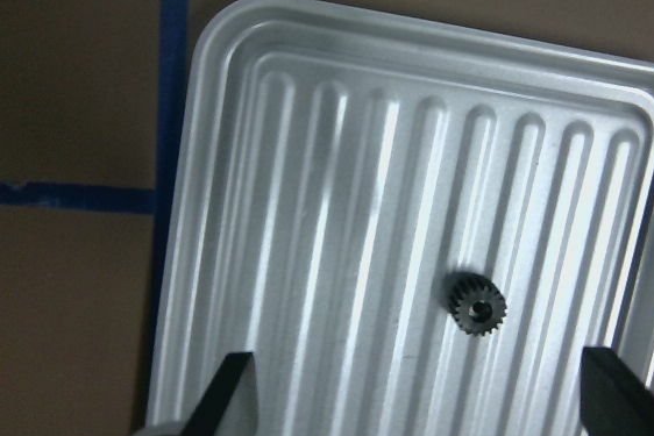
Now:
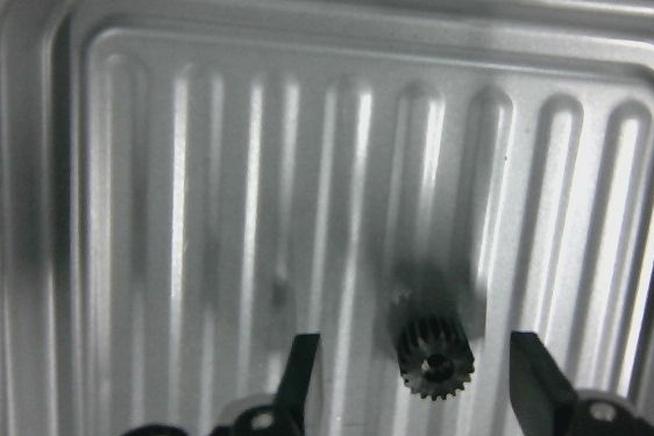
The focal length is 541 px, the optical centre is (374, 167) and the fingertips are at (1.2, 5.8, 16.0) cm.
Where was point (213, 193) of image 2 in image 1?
[330, 175]
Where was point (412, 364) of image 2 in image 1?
[463, 307]
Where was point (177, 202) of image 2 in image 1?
[304, 179]
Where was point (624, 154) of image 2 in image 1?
[618, 166]
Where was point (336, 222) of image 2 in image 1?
[413, 203]
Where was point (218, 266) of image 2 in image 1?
[325, 229]
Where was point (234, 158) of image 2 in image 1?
[347, 151]
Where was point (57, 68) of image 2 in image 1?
[231, 76]
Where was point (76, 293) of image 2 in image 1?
[220, 242]
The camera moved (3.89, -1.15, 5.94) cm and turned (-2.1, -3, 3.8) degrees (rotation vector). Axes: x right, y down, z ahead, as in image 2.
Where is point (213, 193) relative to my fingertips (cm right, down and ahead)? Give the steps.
In image 1: (330, 175)
Lens distortion: small
Corrected for the turn = (330, 175) rotated by (2.1, 3, -3.8) degrees = (358, 157)
Disparity in x = 358 - 213 = 145 px
Pixels from centre = 358 - 374 = -16 px
Depth = (focal length * move right - pixels from centre * move ahead) / disparity = (541 * 3.89 - (-16) * 5.94) / 145 = (2104.49 - (-95.04)) / 145 = 2199.53 / 145 = 15.2 cm
Right of the camera = (x - centre x) * depth / focal length = (213 - 374) * 15.2 / 541 = -4.5 cm
Down from the camera = (y - centre y) * depth / focal length = (193 - 167) * 15.2 / 541 = 0.7 cm
From the fingertips = (right, down, depth) - fingertips = (-4.5, 0.7, 15.2) - (1.2, 5.8, 16.0) = (-5.7, -5.1, -0.8) cm
Between the fingers? no
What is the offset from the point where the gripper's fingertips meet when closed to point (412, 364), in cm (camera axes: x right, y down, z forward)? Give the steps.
In image 1: (463, 307)
Lens distortion: small
Corrected for the turn = (463, 307) rotated by (2.1, 3, -3.8) degrees = (500, 280)
Disparity in x = 500 - 412 = 88 px
Pixels from centre = 500 - 374 = 126 px
Depth = (focal length * move right - pixels from centre * move ahead) / disparity = (541 * 3.89 - 126 * 5.94) / 88 = (2104.49 - 748.44) / 88 = 1356.05 / 88 = 15.4 cm
Right of the camera = (x - centre x) * depth / focal length = (412 - 374) * 15.4 / 541 = 1.1 cm
Down from the camera = (y - centre y) * depth / focal length = (364 - 167) * 15.4 / 541 = 5.6 cm
From the fingertips = (right, down, depth) - fingertips = (1.1, 5.6, 15.4) - (1.2, 5.8, 16.0) = (-0.1, -0.2, -0.6) cm
Between the fingers? yes
